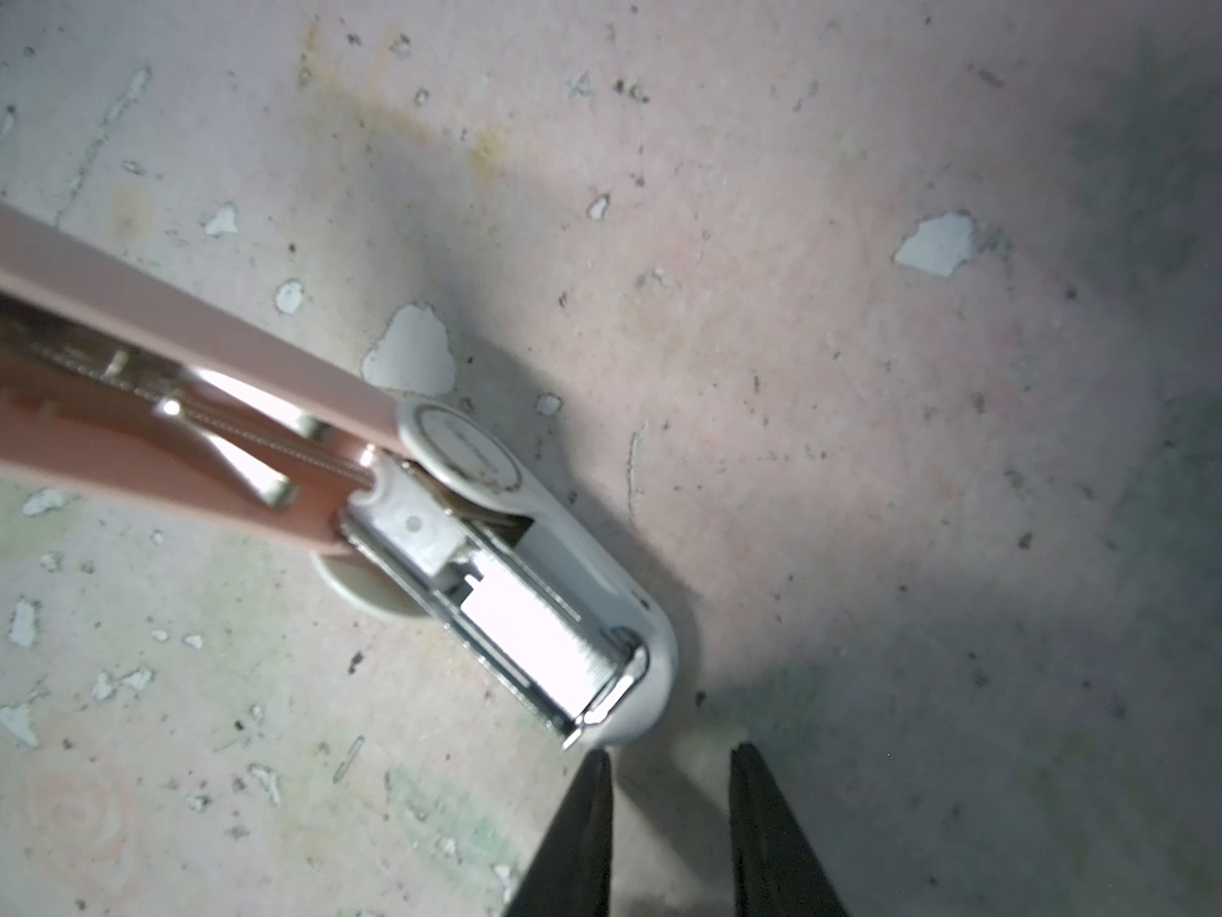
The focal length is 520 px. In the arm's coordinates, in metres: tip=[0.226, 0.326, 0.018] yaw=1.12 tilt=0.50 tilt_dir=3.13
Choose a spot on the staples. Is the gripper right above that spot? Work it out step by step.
Staples: at (532, 626)
Spot straight below the gripper: (664, 759)
Error right in the picture ≈ -0.020 m
Error up in the picture ≈ 0.027 m
Picture right, in the arm's axes = (cos(yaw), sin(yaw)) = (cos(1.12), sin(1.12)) = (0.436, 0.900)
Picture up, in the arm's axes = (-sin(yaw), cos(yaw)) = (-0.900, 0.436)
Move = error right × picture right + error up × picture up = -0.020 × (0.436, 0.900) + 0.027 × (-0.900, 0.436) = (-0.033, -0.006) m
New position = tip + move = (0.226, 0.326) + (-0.033, -0.006) = (0.193, 0.320) m
Length of the move = √((-0.033)² + (-0.006)²) = 0.034 m
Lined up (within 0.02 m)? 0.034 ≥ 0.02, so no
